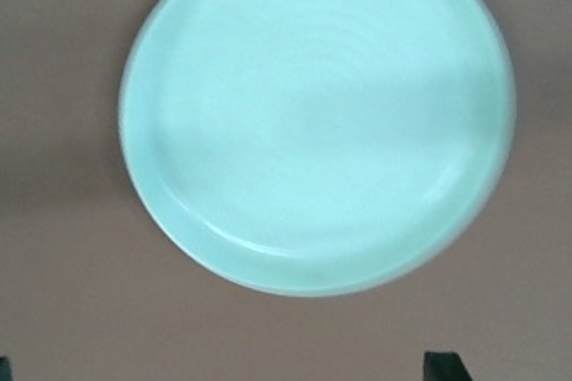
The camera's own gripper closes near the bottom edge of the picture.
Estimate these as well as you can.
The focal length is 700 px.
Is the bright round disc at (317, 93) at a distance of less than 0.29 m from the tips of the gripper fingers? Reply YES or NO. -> YES
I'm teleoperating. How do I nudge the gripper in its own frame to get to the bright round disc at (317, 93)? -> 0.036 m to the right; 0.052 m up; 0.185 m forward
